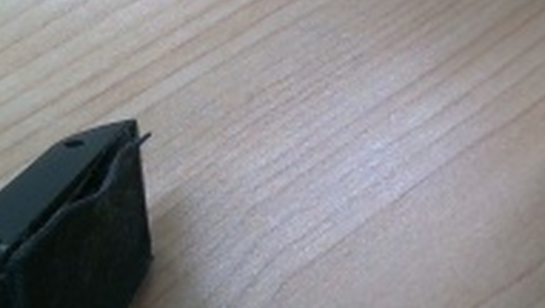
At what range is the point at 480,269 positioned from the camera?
0.322 feet

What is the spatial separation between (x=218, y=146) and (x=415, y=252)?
3.9cm

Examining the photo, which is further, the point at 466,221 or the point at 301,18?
the point at 301,18

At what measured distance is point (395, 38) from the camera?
119 millimetres

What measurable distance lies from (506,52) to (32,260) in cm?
9.1

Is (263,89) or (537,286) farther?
(263,89)

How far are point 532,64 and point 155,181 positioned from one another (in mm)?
73

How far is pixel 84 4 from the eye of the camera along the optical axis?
0.13 meters

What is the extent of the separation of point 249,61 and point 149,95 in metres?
0.02

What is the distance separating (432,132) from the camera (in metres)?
0.11

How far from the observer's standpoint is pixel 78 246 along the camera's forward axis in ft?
0.24

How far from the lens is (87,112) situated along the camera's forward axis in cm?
11.7

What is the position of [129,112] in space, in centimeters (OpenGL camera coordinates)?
(-2.6, 0.8, -11.7)

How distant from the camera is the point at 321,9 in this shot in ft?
0.40

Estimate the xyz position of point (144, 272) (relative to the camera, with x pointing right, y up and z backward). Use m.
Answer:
(-0.020, -0.019, -0.100)

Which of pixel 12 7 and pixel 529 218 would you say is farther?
pixel 12 7

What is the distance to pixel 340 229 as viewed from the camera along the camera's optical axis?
0.339 ft

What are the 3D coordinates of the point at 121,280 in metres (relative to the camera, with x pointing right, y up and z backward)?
(-0.020, -0.017, -0.083)

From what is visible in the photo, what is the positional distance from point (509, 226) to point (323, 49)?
0.156 feet

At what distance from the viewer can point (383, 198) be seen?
0.345ft
